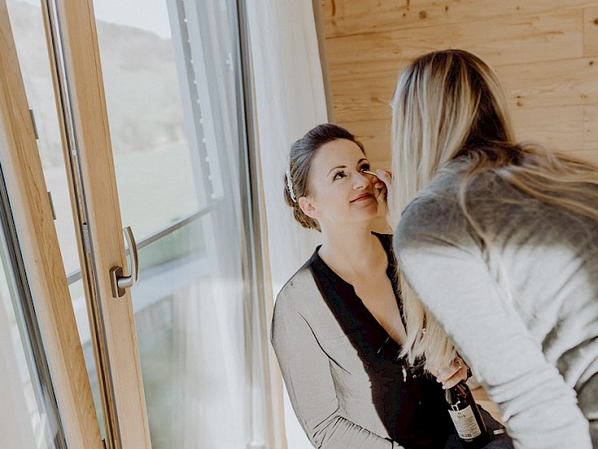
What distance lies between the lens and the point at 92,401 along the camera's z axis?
1216 millimetres

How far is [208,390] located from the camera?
1.74 metres

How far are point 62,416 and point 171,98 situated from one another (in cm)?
76

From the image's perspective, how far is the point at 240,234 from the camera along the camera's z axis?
191 centimetres

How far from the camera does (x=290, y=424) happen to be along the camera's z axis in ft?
6.44

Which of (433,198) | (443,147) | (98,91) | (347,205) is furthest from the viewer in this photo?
(347,205)

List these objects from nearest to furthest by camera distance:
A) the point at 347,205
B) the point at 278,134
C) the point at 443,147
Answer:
the point at 443,147, the point at 347,205, the point at 278,134

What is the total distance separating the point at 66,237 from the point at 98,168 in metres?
0.14

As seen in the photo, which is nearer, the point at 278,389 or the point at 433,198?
the point at 433,198

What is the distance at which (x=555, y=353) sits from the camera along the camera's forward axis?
831mm

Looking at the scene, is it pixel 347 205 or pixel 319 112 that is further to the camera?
pixel 319 112

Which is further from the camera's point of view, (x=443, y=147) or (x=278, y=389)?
(x=278, y=389)

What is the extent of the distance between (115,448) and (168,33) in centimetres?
94

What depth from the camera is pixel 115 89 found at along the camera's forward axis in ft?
4.53

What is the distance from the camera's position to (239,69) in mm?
1902

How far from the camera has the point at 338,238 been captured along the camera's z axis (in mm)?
1493

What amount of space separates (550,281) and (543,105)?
2140 millimetres

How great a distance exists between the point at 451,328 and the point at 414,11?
2274mm

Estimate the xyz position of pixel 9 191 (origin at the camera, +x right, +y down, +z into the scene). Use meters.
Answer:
(-0.46, -0.05, 1.05)

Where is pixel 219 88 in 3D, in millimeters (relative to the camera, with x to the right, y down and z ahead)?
(-217, -373, 1778)

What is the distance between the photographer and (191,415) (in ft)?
5.51

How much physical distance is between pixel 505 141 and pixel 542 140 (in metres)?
1.94

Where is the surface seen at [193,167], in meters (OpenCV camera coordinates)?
(-0.27, -0.15, 1.67)
